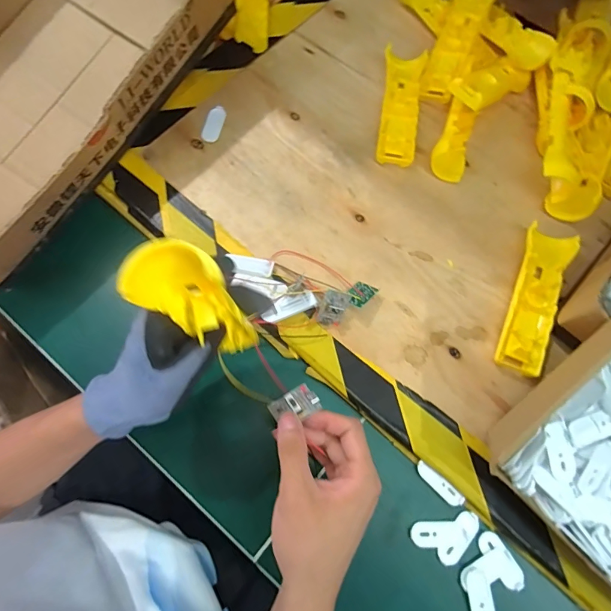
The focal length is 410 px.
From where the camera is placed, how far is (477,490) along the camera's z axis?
371 millimetres

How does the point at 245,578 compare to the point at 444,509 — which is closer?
the point at 444,509

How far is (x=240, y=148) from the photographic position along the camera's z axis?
474 millimetres

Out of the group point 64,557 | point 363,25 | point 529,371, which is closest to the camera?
point 64,557

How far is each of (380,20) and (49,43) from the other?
16.15 inches

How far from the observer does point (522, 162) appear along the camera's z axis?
19.46 inches

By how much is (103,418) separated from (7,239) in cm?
19.5

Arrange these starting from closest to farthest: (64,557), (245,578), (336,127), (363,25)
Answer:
(64,557) → (245,578) → (336,127) → (363,25)

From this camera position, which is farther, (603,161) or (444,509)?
(603,161)

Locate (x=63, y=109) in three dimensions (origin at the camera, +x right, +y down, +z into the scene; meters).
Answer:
(-0.277, -0.224, 0.467)

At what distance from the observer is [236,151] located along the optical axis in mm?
473

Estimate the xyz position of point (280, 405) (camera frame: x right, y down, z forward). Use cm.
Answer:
(-2.0, 7.9, 32.1)

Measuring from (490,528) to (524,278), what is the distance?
24.2cm

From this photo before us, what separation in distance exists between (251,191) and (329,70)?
0.21 meters

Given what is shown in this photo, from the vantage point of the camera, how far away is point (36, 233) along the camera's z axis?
400mm

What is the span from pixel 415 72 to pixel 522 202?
207 mm

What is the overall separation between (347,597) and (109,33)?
64.4cm

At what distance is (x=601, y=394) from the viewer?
32.8 cm

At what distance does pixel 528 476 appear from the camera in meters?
0.33

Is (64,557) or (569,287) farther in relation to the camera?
(569,287)

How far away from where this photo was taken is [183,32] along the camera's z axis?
41.6 cm

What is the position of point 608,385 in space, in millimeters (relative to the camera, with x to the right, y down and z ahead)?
(246, 65, 331)

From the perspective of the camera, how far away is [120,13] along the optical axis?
18.88 inches
